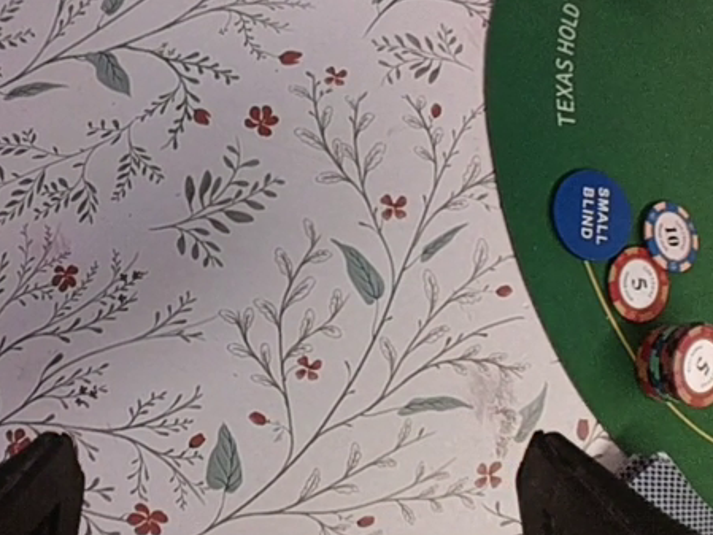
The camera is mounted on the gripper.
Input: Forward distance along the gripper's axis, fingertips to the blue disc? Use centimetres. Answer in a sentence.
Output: The forward offset of the blue disc from the gripper's fingertips along the gripper's pointing direction is 16.3 cm.
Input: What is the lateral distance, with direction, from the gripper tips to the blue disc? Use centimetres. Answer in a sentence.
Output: The lateral move that lines the hand up with the blue disc is 15.1 cm to the right.
